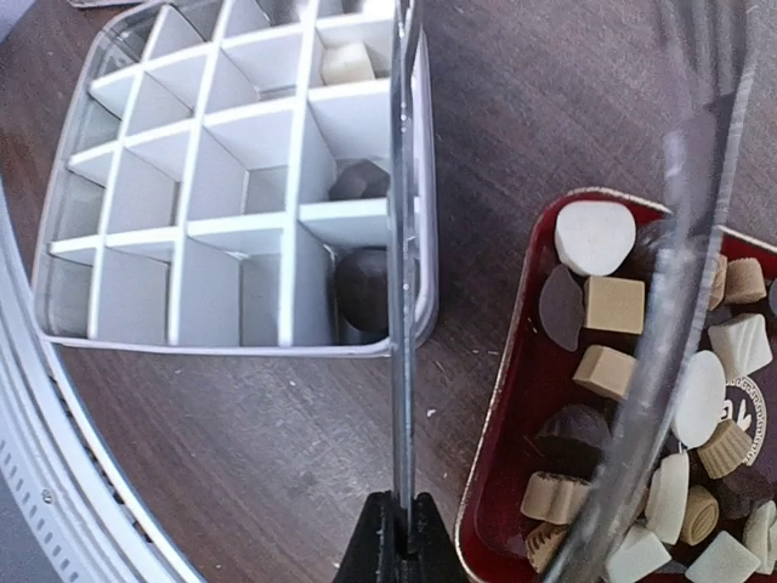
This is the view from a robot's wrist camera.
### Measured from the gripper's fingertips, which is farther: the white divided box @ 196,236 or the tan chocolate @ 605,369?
The white divided box

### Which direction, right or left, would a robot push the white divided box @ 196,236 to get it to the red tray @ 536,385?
Right

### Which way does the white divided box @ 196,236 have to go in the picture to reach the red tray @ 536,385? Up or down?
Down

